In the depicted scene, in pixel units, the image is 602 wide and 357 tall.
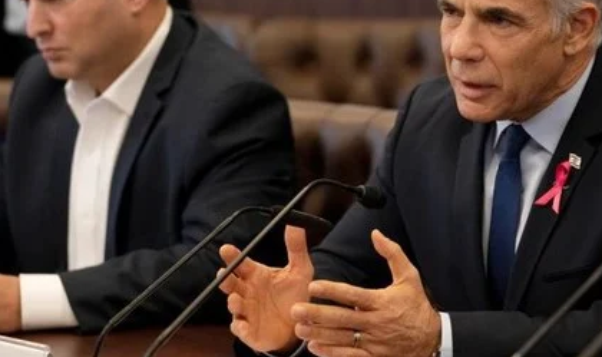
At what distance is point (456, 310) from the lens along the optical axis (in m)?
5.99

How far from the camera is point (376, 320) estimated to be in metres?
4.91

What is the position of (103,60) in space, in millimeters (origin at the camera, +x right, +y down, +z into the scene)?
(-435, -259, 7390)

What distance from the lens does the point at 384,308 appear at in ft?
16.2

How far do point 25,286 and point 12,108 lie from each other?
1.52 meters

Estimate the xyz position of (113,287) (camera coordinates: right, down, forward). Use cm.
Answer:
(-37, 21, 656)

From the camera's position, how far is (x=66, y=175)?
24.5 feet

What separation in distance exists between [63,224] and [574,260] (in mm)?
2160

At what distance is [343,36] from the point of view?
10.8 metres

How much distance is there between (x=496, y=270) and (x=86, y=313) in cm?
92

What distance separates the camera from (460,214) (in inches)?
232

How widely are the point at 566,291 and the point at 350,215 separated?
31.4 inches

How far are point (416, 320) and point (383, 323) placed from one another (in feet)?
0.34

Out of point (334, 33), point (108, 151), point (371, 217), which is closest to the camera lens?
point (371, 217)

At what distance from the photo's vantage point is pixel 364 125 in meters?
7.32

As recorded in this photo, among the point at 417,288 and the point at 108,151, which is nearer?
the point at 417,288

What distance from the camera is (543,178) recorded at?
18.7 feet

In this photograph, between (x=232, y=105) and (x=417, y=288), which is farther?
(x=232, y=105)

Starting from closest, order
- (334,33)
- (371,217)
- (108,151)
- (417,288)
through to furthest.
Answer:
(417,288) → (371,217) → (108,151) → (334,33)

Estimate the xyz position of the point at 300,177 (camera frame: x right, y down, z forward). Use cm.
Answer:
(0, 0, 755)

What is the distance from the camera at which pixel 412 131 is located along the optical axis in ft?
20.6

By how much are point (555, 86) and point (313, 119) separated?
5.87 ft

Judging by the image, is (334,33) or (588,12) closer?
(588,12)
